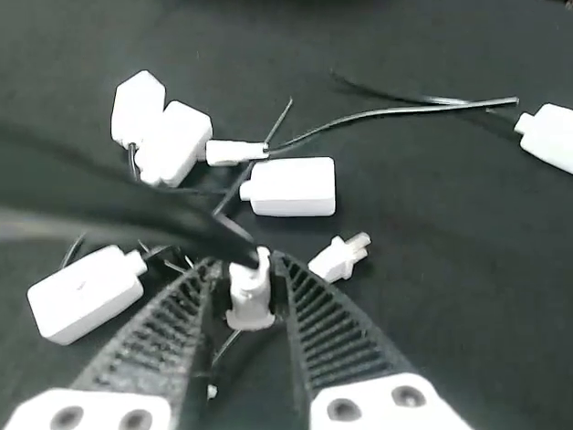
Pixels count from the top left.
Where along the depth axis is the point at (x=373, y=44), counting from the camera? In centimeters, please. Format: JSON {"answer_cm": 32.0}
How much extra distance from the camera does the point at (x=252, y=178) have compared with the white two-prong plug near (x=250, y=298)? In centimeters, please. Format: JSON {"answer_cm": 12.1}
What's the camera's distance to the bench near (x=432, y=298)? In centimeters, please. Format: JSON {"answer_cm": 21.5}
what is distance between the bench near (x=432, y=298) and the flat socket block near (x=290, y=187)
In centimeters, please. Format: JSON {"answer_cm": 9.4}
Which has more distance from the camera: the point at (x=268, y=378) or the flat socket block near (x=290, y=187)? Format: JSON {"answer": "flat socket block near (x=290, y=187)"}
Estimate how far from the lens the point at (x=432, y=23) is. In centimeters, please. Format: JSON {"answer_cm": 33.0}
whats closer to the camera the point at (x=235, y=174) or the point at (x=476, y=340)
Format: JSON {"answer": "point at (x=476, y=340)"}
